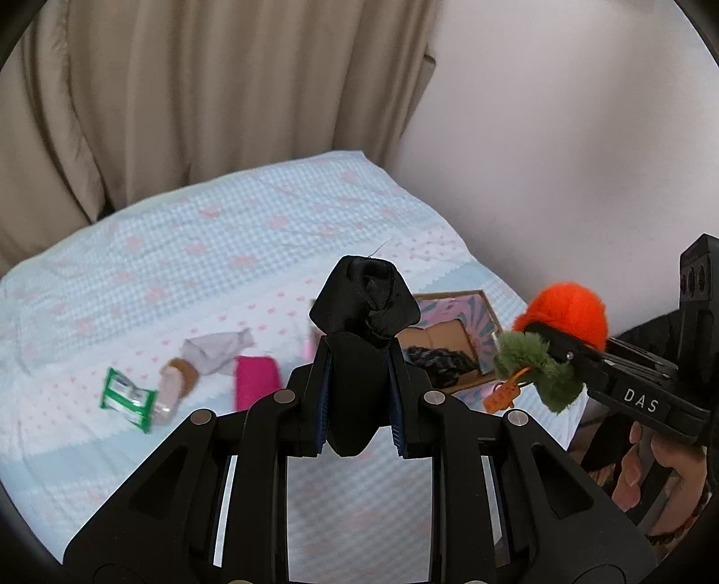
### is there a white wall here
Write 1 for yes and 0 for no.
1

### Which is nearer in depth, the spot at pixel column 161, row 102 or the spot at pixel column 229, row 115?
the spot at pixel column 161, row 102

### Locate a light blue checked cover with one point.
column 202, row 238

